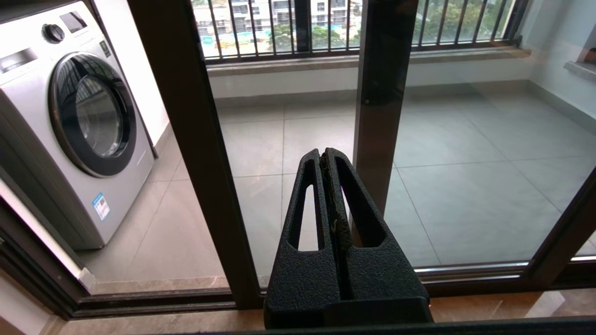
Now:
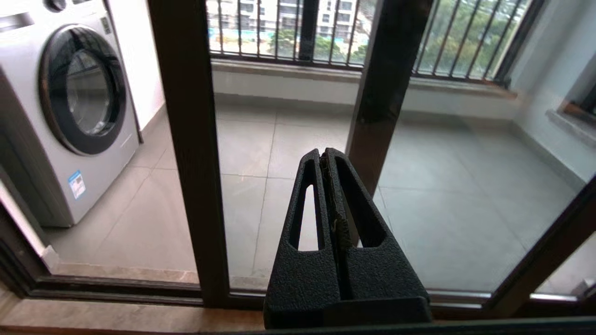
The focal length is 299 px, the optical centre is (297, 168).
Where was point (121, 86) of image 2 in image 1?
[129, 106]
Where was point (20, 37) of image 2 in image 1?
[27, 73]
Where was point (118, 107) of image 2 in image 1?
[128, 126]
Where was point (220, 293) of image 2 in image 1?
[251, 294]
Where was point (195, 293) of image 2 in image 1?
[227, 297]
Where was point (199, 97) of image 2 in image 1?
[202, 104]
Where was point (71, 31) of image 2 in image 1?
[73, 60]
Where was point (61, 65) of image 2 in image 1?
[69, 94]
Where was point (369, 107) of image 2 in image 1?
[375, 88]
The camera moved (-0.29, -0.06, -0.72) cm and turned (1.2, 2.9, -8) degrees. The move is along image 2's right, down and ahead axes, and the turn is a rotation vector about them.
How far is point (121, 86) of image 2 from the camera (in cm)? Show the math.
In image 1: (129, 106)
Lens distortion: small
Corrected for the turn = (129, 106) rotated by (-1.2, -2.9, 8) degrees = (120, 86)
Parallax in x = 120 − 121 = -1 px, too small to triangulate
Estimated depth ≈ 119.3 cm
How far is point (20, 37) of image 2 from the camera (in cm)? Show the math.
In image 1: (27, 73)
Lens distortion: small
Corrected for the turn = (27, 73) rotated by (-1.2, -2.9, 8) degrees = (17, 36)
Parallax in x = 17 − 20 = -3 px, too small to triangulate
Estimated depth ≈ 78.6 cm
